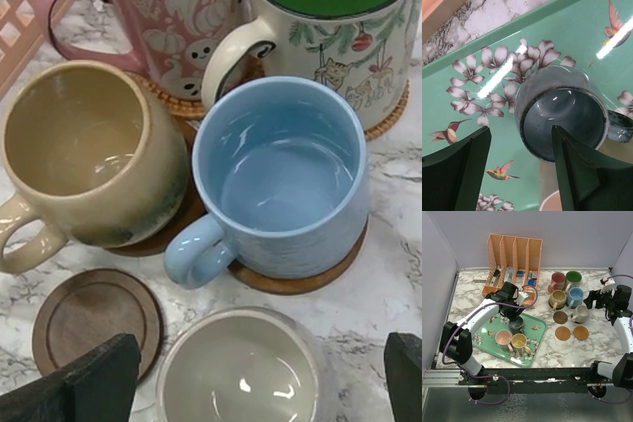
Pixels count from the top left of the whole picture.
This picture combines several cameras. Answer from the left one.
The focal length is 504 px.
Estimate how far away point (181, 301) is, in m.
0.343
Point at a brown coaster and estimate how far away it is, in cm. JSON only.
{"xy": [307, 283], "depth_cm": 33.2}
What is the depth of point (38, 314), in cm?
34.1
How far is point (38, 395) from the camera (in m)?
0.095
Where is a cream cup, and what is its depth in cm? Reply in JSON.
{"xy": [237, 394], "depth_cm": 31.4}
